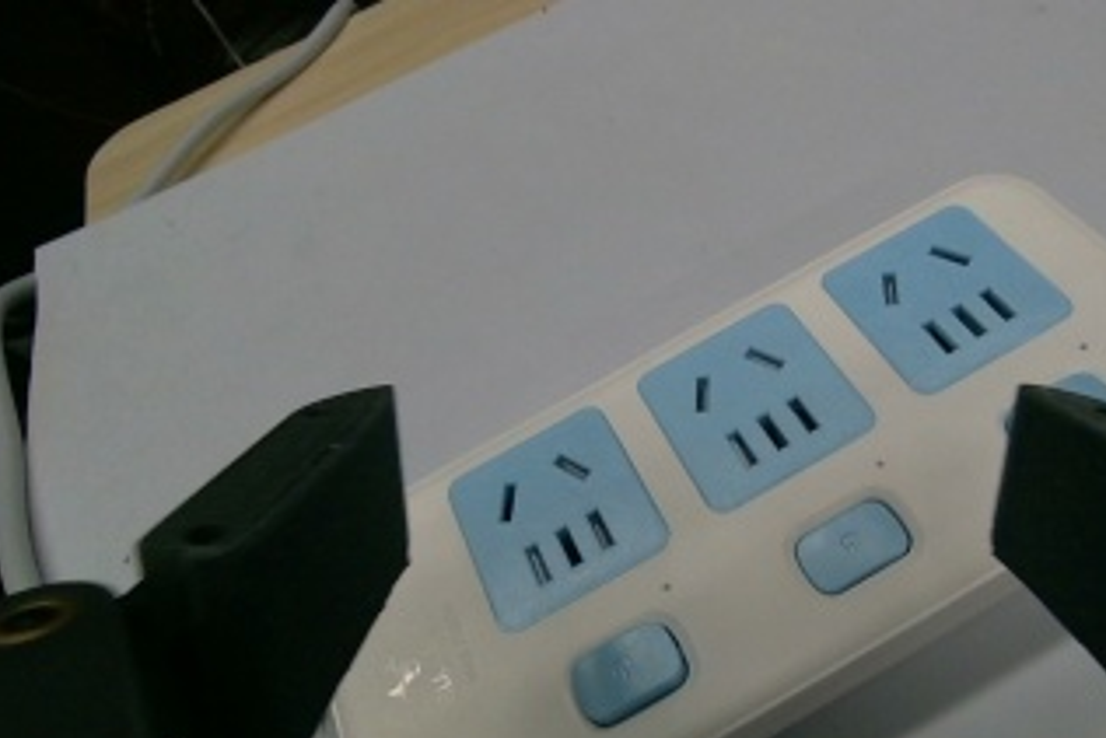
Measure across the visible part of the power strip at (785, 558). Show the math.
True size ≈ 7.0 cm
Endpoints: (665, 347), (856, 681)
Size in pixels = √((856 - 665)² + (681 - 347)²) = 385 px
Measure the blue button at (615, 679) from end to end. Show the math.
True size ≈ 1.8 cm
Endpoints: (577, 702), (677, 645)
Size in pixels = √((677 - 577)² + (702 - 645)²) = 115 px
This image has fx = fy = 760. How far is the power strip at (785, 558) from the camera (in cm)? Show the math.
Depth = focal length × true size / size in pixels = 760 × 7.0 / 385 = 13.8 cm
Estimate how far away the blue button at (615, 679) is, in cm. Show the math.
Depth = focal length × true size / size in pixels = 760 × 1.8 / 115 = 11.9 cm
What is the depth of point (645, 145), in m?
0.226
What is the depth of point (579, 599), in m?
0.129
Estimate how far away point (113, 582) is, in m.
0.190
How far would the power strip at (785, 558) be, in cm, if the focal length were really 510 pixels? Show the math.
Depth = focal length × true size / size in pixels = 510 × 7.0 / 385 = 9.3 cm
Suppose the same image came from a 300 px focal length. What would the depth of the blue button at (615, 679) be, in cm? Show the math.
Depth = focal length × true size / size in pixels = 300 × 1.8 / 115 = 4.7 cm
